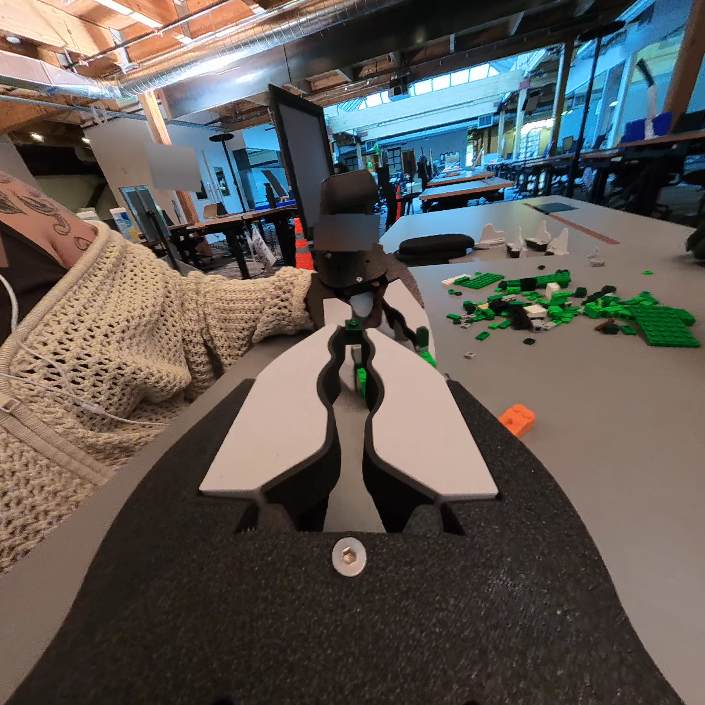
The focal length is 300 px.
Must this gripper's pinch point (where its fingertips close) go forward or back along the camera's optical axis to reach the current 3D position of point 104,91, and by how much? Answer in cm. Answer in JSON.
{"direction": "forward", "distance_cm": 400.6}

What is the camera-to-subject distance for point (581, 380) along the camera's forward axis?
0.795ft

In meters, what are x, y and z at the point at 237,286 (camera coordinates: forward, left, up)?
(0.393, 0.153, 0.087)

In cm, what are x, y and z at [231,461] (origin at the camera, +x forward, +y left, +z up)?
(6.9, 2.8, -2.5)

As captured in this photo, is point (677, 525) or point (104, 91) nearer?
point (677, 525)

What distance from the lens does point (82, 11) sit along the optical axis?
11.697 feet

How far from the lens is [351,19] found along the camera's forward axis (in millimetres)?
3592

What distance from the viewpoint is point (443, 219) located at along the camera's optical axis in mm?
1316

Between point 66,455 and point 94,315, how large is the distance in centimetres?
11.1

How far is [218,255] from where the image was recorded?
16.019ft

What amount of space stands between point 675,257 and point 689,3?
6675 millimetres

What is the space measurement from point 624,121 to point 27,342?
7.391 metres

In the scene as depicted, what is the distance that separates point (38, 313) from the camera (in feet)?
0.695

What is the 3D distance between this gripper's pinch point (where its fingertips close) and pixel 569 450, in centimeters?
16.3

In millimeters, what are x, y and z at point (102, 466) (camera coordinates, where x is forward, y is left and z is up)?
(239, 202, -92)

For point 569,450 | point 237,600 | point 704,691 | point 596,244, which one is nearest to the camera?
point 237,600

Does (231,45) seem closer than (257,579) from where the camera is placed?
No

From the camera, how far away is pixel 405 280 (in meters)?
0.295

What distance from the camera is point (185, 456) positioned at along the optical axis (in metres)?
0.070

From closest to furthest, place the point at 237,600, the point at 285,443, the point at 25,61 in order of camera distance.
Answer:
the point at 237,600 → the point at 285,443 → the point at 25,61

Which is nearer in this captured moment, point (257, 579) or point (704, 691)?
point (257, 579)

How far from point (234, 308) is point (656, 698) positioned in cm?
40.0

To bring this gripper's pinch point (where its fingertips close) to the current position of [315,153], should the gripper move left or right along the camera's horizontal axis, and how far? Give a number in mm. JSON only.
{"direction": "left", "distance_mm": 99}

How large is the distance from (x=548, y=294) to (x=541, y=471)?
1.289ft

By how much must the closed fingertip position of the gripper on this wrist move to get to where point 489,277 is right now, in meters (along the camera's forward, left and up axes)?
(0.328, -0.218, 0.110)

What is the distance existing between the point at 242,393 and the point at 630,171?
15.625 ft

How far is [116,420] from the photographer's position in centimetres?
27.7
